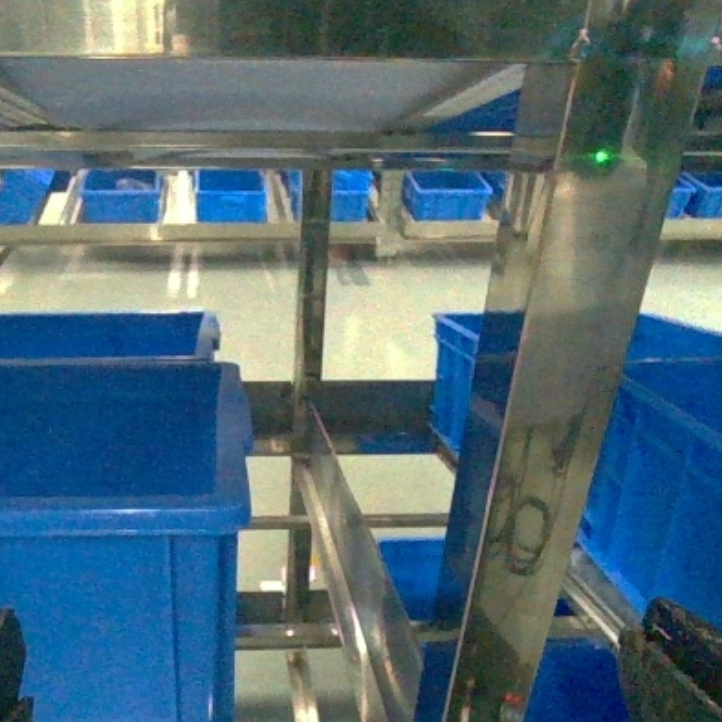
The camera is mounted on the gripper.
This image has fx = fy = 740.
- the big blue crate seen at [74, 541] lateral position vs fingertips (meters; use signs: + is right): -0.105
- end effector advance needed to reach the big blue crate seen at [74, 541] (meters): 0.225
